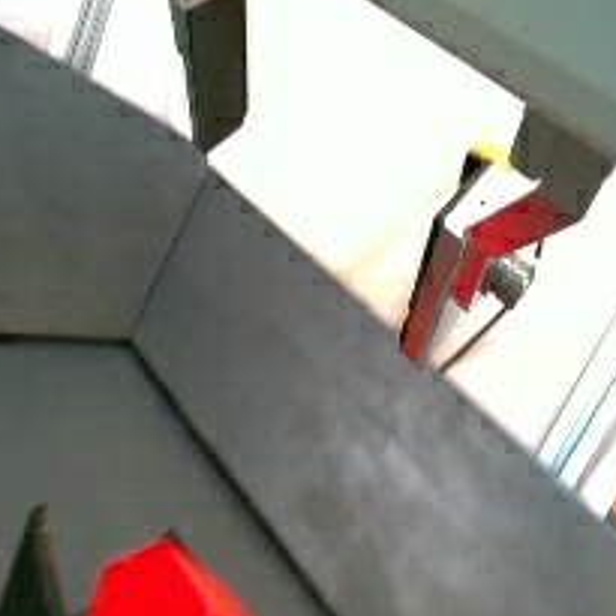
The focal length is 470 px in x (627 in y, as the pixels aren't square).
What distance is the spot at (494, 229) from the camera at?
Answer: 10.0 centimetres
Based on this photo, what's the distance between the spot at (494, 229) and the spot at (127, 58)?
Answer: 90.0 centimetres
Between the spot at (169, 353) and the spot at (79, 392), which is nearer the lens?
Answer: the spot at (79, 392)
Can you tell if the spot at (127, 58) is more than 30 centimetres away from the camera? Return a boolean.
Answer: true
